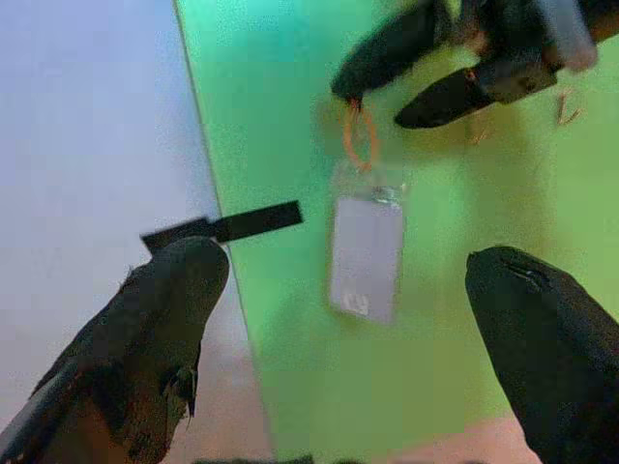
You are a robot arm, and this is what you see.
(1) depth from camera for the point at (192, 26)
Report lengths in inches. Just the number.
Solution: 8.7
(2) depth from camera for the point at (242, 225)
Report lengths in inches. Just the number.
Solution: 10.4
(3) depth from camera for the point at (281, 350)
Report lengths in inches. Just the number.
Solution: 11.8
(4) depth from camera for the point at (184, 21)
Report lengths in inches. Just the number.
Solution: 8.6
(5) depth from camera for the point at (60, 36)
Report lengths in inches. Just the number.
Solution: 8.2
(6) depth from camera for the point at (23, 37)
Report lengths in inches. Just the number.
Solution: 8.0
